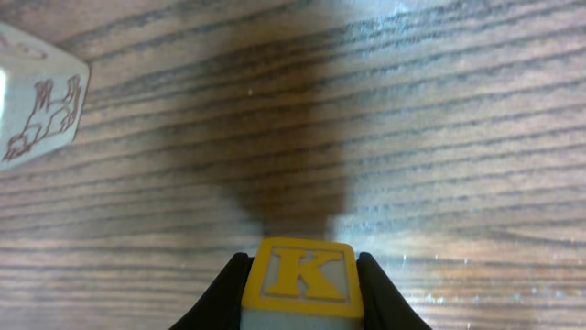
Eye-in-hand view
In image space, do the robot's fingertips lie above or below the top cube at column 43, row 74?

below

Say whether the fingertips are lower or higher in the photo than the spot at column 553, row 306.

higher

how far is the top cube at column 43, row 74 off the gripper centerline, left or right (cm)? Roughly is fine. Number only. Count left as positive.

+7

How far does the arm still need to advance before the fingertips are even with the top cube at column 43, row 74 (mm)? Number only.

9

